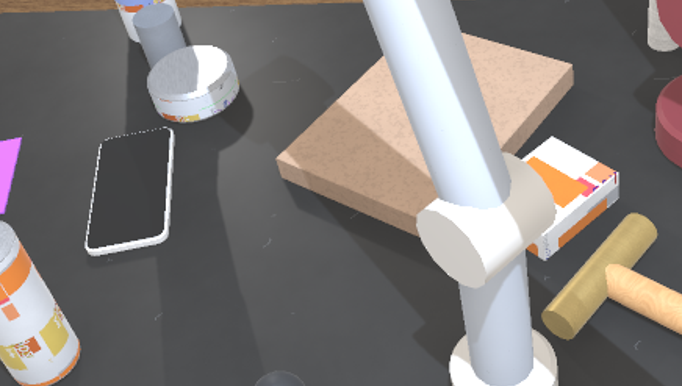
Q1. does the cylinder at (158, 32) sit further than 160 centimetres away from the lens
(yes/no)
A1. no

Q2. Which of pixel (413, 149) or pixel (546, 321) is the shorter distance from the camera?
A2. pixel (546, 321)

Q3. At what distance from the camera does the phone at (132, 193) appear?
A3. 86.0 centimetres

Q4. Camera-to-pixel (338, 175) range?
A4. 80.3 centimetres

